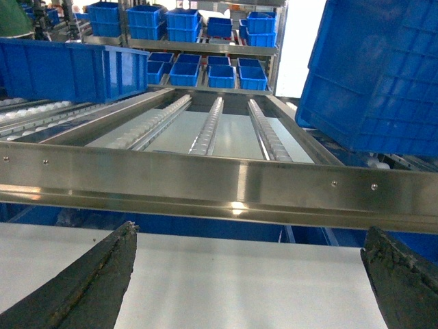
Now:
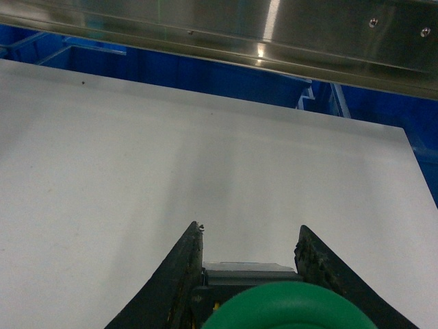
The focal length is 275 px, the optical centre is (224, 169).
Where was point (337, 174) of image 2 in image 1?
[334, 309]
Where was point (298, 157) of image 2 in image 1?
[295, 295]
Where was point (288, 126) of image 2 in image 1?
[280, 262]
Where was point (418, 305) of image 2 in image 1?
out of view
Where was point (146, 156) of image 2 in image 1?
[154, 316]
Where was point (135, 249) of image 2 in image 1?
out of view
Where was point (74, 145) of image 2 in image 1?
hidden
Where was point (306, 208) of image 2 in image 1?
out of view
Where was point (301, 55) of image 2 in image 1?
[281, 208]
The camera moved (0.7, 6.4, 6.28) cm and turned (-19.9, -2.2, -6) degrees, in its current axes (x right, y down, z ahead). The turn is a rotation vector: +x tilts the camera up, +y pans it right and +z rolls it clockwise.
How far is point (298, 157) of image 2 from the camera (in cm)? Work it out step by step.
Match in image 1: (295, 295)
Lens distortion: small
With the camera's turn undone = (295, 295) rotated by (19.9, 2.2, 6) degrees = (292, 199)
Parallax in y = 199 - 157 = 42 px
Pixels from centre = 199 - 169 = 30 px
Depth = (focal length · move down - pixels from centre · move ahead) / parallax = (275 · 6.4 - 30 · 6.28) / 42 = (1760 - 188.4) / 42 = 1571.6 / 42 = 37.4 cm
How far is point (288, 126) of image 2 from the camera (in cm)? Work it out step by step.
Match in image 1: (280, 262)
Lens distortion: small
With the camera's turn undone = (280, 262) rotated by (19.9, 2.2, 6) degrees = (283, 169)
Parallax in y = 169 - 126 = 43 px
Pixels from centre = 169 - 169 = 0 px
Depth = (focal length · move down - pixels from centre · move ahead) / parallax = (275 · 6.4 - 0 · 6.28) / 43 = (1760 - 0) / 43 = 1760 / 43 = 40.9 cm
